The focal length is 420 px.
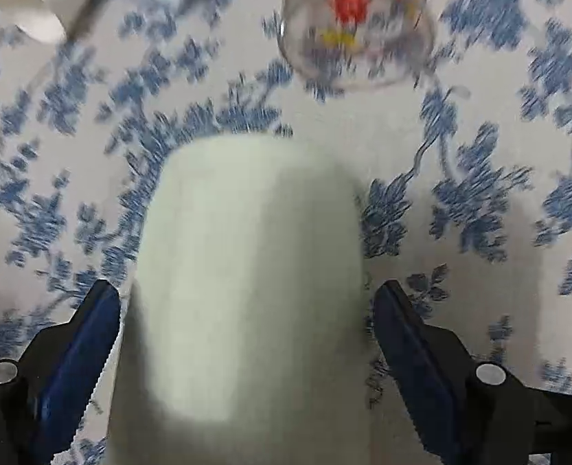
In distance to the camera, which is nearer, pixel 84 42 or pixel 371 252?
pixel 371 252

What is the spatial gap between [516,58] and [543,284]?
0.111m

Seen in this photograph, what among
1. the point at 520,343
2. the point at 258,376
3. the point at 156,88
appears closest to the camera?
the point at 258,376

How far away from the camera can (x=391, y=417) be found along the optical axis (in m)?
0.158

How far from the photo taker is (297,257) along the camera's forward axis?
0.107m

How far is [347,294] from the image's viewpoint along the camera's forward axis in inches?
4.56

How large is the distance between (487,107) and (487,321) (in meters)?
0.097

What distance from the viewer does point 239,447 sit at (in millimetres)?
88

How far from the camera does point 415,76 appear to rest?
18.7cm

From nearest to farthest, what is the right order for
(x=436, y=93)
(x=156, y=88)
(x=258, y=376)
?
(x=258, y=376), (x=436, y=93), (x=156, y=88)

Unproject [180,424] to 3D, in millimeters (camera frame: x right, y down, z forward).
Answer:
(-24, 46, 91)

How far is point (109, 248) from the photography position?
0.638ft

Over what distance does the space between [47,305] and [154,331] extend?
0.129m

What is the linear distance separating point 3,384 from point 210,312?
5.0 centimetres

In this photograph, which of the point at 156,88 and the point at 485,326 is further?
the point at 156,88

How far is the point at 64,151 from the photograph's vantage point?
21.2 centimetres

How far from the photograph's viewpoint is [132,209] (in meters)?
0.197

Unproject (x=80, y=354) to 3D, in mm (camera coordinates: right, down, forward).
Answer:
(-45, 28, 84)

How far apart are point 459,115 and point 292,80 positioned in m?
0.083

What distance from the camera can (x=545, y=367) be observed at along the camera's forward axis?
5.89 inches

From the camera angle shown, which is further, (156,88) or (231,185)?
(156,88)

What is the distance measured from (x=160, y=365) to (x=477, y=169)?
0.150m

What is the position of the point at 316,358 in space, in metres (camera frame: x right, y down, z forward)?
(0.008, 0.031, 0.101)
